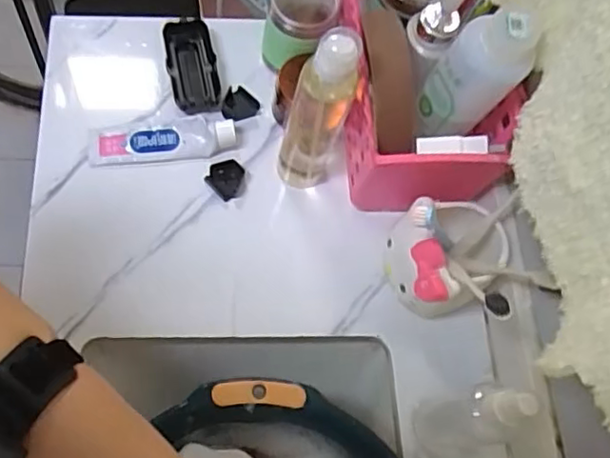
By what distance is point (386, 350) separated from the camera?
2.006ft

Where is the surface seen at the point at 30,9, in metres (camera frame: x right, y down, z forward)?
(-0.625, -0.501, 1.328)

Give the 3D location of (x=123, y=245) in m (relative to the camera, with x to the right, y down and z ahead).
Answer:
(-0.183, 0.016, 0.587)

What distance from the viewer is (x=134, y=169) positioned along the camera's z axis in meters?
0.628

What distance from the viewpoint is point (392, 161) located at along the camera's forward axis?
52.3 centimetres

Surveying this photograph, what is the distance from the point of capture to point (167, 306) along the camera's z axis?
0.575 meters

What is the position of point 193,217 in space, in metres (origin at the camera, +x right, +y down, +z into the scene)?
(-0.116, -0.011, 0.614)

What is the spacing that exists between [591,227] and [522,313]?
0.155 meters

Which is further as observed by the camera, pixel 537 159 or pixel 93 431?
pixel 537 159

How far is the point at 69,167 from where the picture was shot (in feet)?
2.012

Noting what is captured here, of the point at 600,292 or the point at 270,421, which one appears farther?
the point at 270,421

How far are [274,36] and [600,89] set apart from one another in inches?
13.92

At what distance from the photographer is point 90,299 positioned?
0.565 meters

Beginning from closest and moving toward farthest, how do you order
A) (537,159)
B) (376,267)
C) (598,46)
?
(598,46) < (537,159) < (376,267)

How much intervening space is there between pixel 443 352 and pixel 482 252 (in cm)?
10.4

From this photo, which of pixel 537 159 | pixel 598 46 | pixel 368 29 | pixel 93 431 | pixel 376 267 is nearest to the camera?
pixel 93 431

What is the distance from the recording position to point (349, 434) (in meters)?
0.577

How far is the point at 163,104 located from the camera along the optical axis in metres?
0.663

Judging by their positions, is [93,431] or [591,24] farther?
[591,24]

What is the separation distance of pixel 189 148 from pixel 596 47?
1.237ft

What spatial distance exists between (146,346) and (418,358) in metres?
0.267

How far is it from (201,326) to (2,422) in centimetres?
28.1

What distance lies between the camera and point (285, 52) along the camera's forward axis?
0.663 meters
